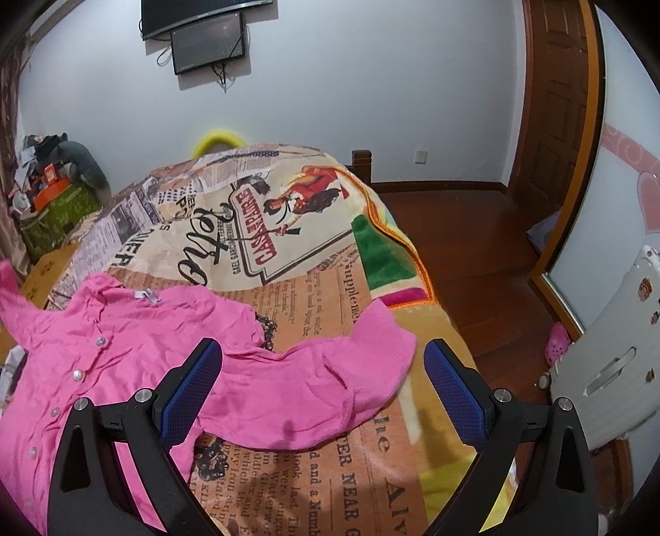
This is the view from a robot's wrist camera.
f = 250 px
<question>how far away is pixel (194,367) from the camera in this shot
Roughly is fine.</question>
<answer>~3in</answer>
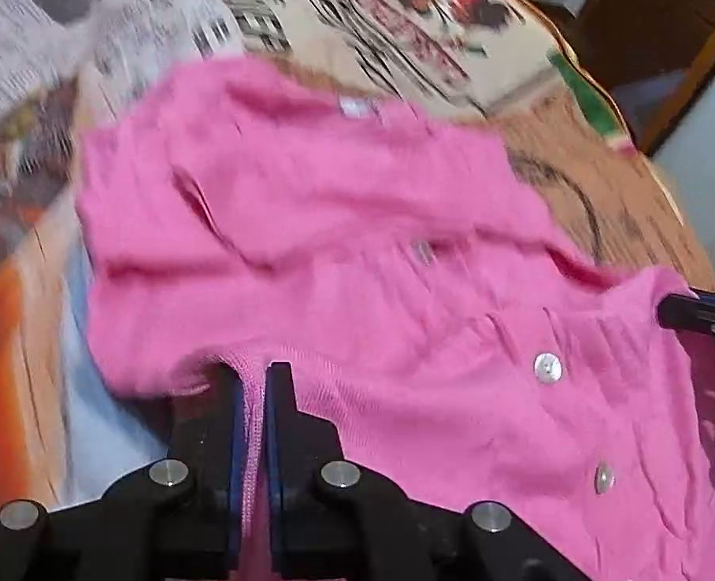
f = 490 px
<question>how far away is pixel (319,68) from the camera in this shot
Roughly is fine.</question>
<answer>~15in</answer>
